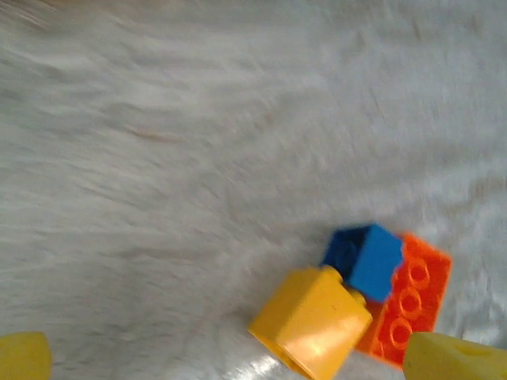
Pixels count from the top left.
Query: Is the orange-red lego at (410,311) less or more of a hazard to an arm working on the right side of the view than to one on the left?
Result: more
Query: If the arm jogs its gripper a bit to the left in the camera image, does that move it away from or toward the blue brick at (364,253)?
Result: away from
